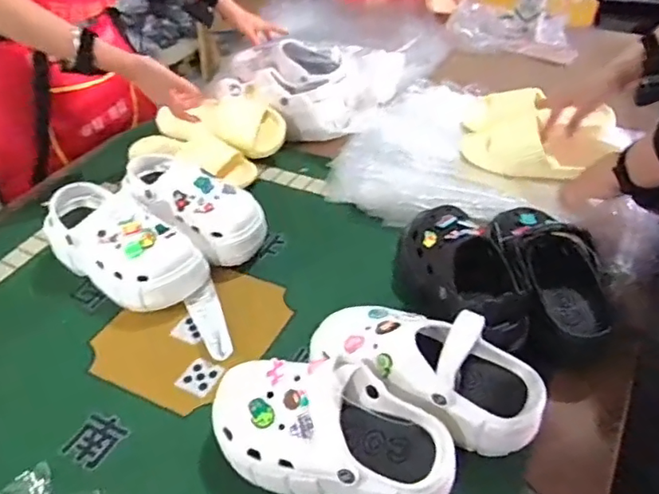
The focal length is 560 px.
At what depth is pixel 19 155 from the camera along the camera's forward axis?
3.382 feet

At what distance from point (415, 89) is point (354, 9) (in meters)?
0.43

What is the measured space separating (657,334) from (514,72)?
0.72 m

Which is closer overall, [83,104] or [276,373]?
[276,373]

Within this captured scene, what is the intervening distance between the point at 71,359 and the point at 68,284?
131 mm

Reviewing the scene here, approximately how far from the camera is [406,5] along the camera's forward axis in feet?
4.51

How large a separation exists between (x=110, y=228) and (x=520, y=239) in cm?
52.1

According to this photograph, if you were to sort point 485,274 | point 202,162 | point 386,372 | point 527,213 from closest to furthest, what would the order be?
1. point 386,372
2. point 485,274
3. point 527,213
4. point 202,162

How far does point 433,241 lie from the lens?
704 millimetres

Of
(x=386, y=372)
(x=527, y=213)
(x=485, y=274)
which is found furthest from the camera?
(x=527, y=213)

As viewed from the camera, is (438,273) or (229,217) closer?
(438,273)

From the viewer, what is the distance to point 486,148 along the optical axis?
908 mm

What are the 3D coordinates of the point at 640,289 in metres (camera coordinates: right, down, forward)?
(0.405, 0.056, 0.701)

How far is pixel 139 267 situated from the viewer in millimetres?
732

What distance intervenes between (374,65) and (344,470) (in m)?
0.82

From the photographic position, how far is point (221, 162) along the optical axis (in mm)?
970

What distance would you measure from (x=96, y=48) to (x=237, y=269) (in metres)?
0.39

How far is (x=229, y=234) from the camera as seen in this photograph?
0.78m

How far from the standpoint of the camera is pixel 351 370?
559 millimetres

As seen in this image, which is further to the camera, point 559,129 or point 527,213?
point 559,129

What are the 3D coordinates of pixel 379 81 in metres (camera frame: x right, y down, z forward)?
(0.101, -0.329, 1.103)

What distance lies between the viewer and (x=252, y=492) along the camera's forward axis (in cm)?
56.2

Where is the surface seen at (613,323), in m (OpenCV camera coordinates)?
(0.389, 0.104, 0.741)
